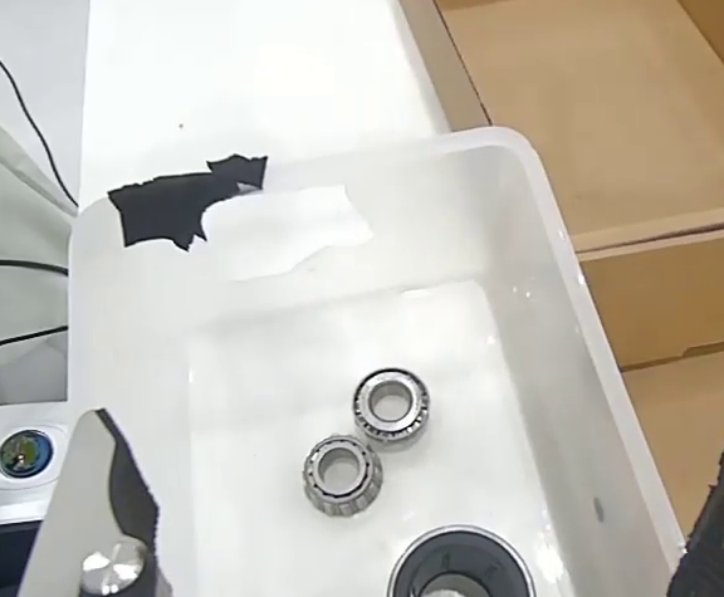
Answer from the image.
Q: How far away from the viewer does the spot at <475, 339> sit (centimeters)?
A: Roughly 31.9 cm
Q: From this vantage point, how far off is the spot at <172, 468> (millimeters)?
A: Roughly 302 mm
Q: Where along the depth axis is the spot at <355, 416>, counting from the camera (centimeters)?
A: Roughly 29.0 cm
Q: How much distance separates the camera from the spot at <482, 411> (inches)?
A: Roughly 11.7 in
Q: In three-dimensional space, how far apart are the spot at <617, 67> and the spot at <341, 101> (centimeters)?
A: Roughly 19.1 cm
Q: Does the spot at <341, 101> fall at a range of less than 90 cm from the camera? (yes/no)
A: Yes
